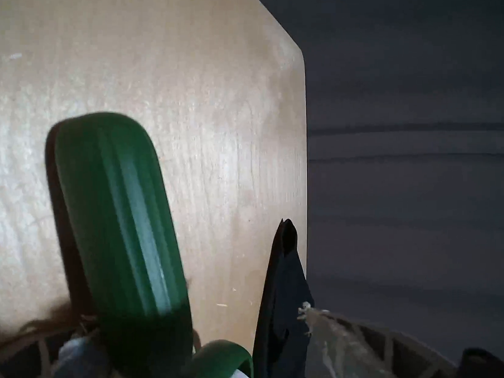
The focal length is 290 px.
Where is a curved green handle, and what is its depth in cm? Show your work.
Location: (111, 185)
Edges: (84, 273), (178, 251)
Apparent span = √((178 - 84)² + (273 - 251)²) = 97 px
Physical span ≈ 2.9 cm
Distance = focal length · physical span / apparent span = 290 · 2.9 / 97 = 8.7 cm
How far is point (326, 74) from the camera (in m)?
0.82
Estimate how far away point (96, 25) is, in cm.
9.7
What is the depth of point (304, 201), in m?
0.37
